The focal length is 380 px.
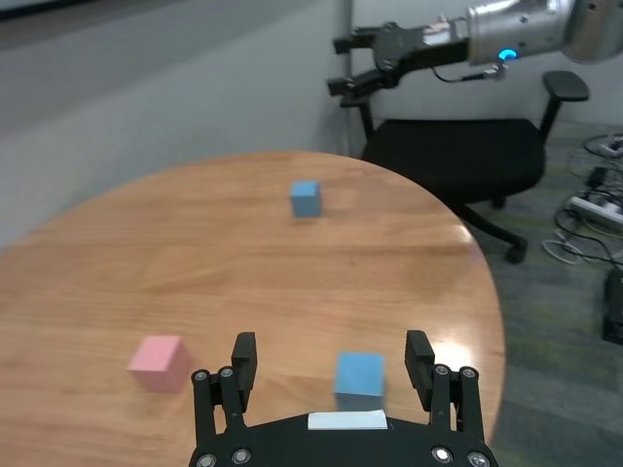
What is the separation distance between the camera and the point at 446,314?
0.985ft

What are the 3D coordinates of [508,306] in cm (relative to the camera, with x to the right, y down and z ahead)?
(63.5, 21.9, 119.5)

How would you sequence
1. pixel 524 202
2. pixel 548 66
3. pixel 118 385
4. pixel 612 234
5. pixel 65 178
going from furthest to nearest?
pixel 524 202
pixel 612 234
pixel 548 66
pixel 65 178
pixel 118 385

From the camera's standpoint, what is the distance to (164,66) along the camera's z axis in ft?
2.25

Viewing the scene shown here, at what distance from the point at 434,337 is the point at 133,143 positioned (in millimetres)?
588

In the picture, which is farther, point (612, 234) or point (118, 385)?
point (612, 234)

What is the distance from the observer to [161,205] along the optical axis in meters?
0.52

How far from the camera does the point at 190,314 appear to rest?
34.7cm

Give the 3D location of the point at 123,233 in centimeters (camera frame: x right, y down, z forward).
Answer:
(-23.2, -0.6, 48.0)

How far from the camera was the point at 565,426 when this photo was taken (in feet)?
2.95

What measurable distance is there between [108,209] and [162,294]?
9.19 inches

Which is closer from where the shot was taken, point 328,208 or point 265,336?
point 265,336

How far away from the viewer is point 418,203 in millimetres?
425

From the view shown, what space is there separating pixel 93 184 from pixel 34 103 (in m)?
0.14

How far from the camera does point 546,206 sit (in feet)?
5.09

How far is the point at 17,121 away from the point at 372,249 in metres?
0.48

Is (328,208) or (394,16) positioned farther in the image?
(394,16)

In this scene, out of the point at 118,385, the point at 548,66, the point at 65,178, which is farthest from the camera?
the point at 548,66

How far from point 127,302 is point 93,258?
4.32 inches

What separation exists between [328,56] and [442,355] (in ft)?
3.94

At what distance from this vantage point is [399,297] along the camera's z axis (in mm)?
323

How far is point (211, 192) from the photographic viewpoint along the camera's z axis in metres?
0.53

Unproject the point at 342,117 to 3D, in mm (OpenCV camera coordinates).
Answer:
(132, -450, 1428)
